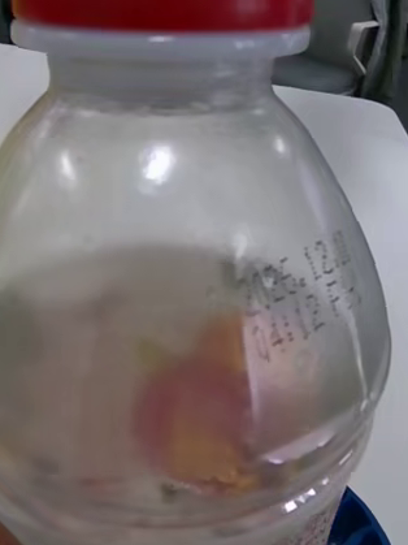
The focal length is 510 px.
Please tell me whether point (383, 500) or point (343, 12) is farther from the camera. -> point (343, 12)
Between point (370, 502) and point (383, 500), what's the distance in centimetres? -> approximately 0.7 cm
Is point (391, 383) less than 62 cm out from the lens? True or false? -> true
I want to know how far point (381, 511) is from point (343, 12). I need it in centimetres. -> approximately 232.0 cm
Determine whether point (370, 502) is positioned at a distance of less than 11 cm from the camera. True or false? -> false
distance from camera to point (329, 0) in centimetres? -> approximately 217.1 cm
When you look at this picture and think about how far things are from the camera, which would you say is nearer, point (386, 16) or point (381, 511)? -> point (381, 511)
